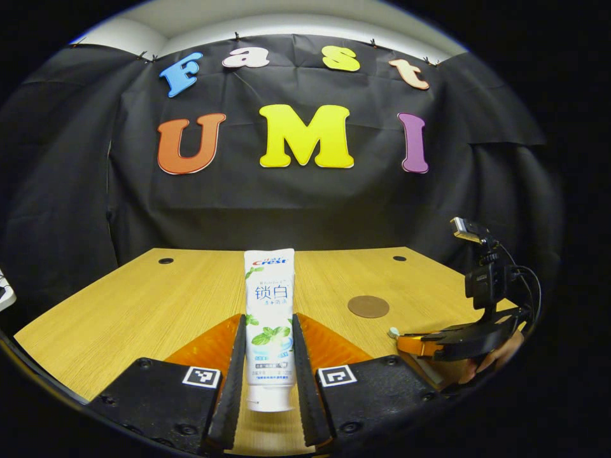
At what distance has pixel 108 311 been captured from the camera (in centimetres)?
23.4

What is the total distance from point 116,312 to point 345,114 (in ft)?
3.160

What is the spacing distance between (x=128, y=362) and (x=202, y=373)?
0.881ft

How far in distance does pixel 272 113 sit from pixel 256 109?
0.067 m

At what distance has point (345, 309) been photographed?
0.375m

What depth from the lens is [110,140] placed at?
46.3 cm

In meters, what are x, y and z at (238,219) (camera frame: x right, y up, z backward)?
(-0.235, 0.038, -0.695)

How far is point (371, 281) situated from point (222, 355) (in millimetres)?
483

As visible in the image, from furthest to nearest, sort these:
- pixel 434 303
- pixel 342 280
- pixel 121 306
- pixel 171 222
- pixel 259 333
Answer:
pixel 171 222, pixel 342 280, pixel 434 303, pixel 121 306, pixel 259 333

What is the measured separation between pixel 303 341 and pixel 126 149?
36.37 inches

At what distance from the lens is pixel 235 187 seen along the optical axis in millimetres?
668

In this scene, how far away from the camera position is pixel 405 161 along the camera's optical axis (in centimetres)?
69.4

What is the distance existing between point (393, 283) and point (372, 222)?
1.109 feet

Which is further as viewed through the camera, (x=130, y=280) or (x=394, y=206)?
(x=394, y=206)

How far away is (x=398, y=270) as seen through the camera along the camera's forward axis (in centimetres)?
57.0

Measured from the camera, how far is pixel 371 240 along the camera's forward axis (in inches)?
31.06

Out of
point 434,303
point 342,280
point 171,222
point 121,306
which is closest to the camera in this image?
point 121,306

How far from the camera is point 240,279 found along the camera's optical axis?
0.490 m

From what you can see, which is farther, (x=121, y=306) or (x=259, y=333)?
(x=121, y=306)

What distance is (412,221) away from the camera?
782 mm

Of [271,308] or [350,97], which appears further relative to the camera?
[350,97]

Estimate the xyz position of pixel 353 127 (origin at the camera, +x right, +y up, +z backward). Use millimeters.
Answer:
(197, 427, -664)

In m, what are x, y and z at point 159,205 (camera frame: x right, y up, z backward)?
(-0.551, 0.107, -0.628)
